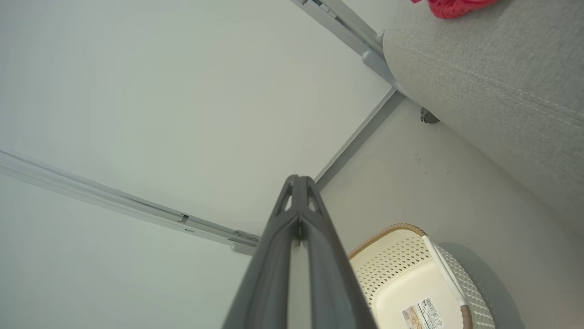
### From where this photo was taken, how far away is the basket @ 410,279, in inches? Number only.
20

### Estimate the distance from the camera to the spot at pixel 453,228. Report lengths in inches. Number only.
19

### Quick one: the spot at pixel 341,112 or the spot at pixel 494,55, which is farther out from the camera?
spot at pixel 341,112

